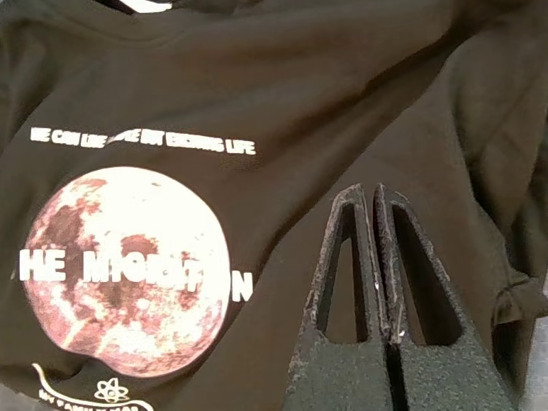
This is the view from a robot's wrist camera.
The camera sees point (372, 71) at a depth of 22 centimetres.
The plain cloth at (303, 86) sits 23 centimetres from the camera.
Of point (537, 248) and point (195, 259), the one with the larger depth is point (195, 259).
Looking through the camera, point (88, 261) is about 29 centimetres away.
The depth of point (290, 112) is 24 centimetres.
